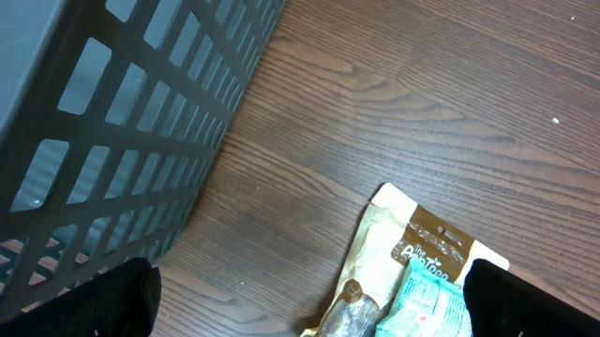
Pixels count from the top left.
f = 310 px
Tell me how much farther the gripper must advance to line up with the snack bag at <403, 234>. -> Approx. 179 millimetres
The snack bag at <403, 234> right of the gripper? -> Yes
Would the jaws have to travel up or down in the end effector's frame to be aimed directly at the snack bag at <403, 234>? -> Down
